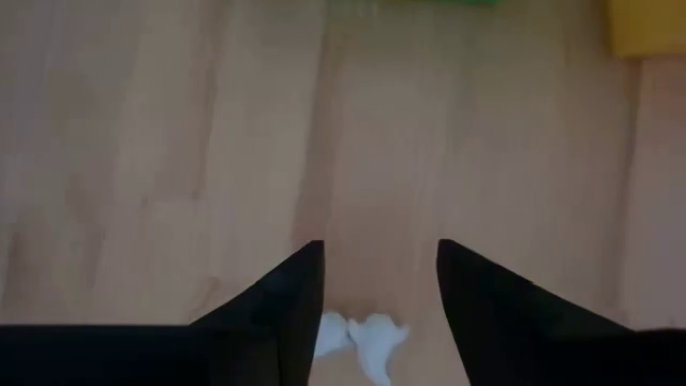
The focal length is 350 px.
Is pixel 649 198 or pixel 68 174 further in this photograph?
pixel 68 174

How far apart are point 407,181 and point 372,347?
0.071 meters

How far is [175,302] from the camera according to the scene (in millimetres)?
158

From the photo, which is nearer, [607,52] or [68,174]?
[607,52]

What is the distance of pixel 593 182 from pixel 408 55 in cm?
9.4

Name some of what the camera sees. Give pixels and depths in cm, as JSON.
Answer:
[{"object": "trinket", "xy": [370, 338], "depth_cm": 14.3}]

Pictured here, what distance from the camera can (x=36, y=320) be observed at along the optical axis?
0.166 meters

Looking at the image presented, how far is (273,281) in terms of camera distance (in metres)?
0.075

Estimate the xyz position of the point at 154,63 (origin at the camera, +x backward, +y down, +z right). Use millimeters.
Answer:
(-167, -63, -92)

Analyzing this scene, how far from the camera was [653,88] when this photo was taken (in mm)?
142

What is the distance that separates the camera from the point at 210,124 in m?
0.162

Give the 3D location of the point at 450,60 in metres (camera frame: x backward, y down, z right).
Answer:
(-0.152, -0.059, 0.046)

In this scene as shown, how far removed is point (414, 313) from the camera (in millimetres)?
146

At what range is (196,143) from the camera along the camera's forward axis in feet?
0.533

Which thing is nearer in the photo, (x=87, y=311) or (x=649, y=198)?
(x=649, y=198)

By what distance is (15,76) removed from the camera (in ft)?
0.575

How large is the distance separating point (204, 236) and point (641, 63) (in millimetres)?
202

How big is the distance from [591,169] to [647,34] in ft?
0.179
